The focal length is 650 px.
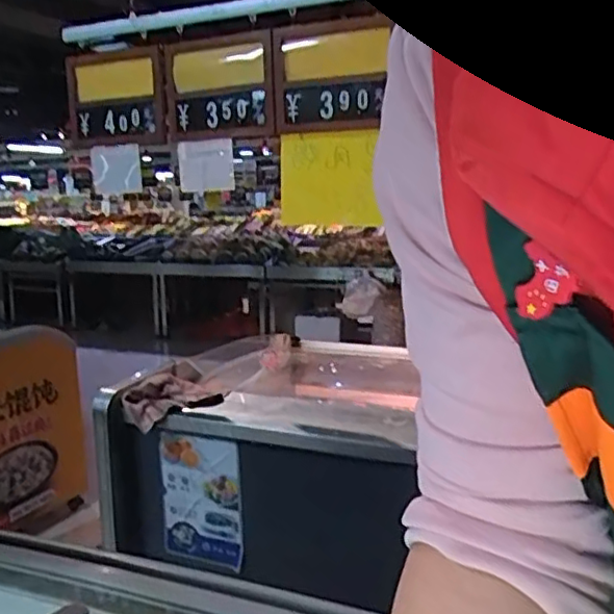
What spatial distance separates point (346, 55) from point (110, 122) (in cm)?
54.4

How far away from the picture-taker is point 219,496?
4.341ft

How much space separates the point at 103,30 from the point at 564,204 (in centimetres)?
140.2

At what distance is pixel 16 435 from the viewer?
2.286m

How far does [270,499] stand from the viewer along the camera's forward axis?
1386 mm

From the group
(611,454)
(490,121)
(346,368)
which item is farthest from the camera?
(346,368)

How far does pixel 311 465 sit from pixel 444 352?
1.195 m

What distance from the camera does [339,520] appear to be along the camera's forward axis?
4.798ft

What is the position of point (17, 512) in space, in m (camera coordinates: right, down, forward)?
(-1.059, 0.751, 2.372)

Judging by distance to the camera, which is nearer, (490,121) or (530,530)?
(490,121)

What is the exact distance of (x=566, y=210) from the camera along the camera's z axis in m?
0.196

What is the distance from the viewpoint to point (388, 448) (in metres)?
1.204

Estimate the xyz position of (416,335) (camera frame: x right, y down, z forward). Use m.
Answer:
(0.056, 0.015, 0.332)

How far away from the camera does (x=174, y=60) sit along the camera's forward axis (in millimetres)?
1362

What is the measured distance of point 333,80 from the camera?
129.0cm

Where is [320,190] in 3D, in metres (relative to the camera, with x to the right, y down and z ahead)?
(0.027, -0.239, 1.339)

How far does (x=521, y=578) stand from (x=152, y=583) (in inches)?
9.58

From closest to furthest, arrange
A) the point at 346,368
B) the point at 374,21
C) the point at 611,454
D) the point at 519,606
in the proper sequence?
the point at 611,454 → the point at 519,606 → the point at 374,21 → the point at 346,368

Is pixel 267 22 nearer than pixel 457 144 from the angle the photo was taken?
No

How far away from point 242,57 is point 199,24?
11.6 centimetres

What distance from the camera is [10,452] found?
7.469 ft

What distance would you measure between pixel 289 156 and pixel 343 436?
576 millimetres

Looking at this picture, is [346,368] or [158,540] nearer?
[158,540]
